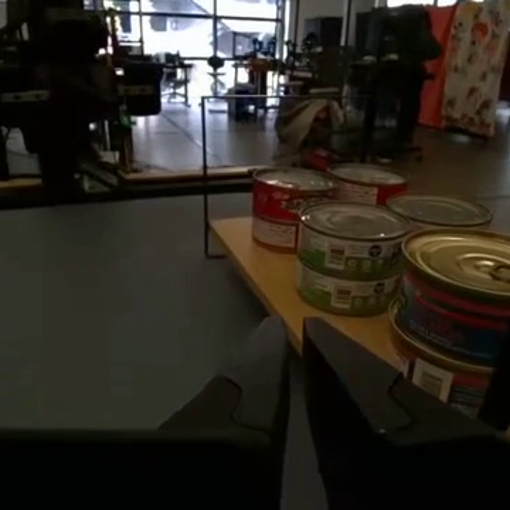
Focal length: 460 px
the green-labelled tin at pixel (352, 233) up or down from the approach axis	down
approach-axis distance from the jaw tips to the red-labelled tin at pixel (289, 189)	33.2 centimetres
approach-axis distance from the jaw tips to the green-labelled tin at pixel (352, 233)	21.7 centimetres
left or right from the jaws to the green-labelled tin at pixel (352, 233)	right
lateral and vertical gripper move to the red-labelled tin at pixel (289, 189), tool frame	2.7 centimetres right, 3.6 centimetres down
